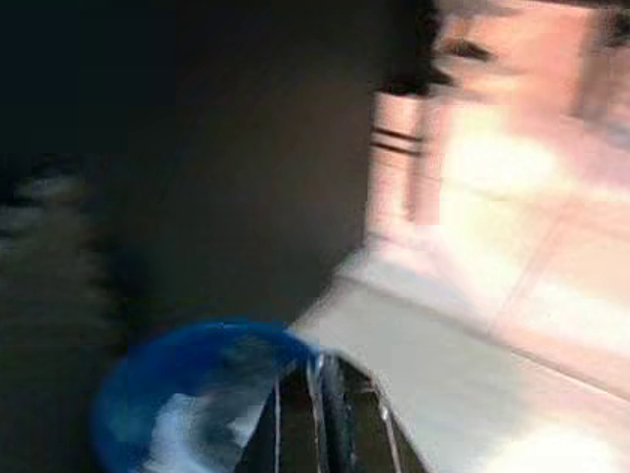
The camera depth at the spot at pixel (207, 361) is 83.5 cm.
Along the camera's viewing axis, the spot at pixel (300, 434) is 8.3 cm out.
Straight-line distance, the spot at pixel (357, 403) to the spot at pixel (300, 434): 0.9 cm.
The depth of the spot at pixel (294, 400) is 8.9 cm.
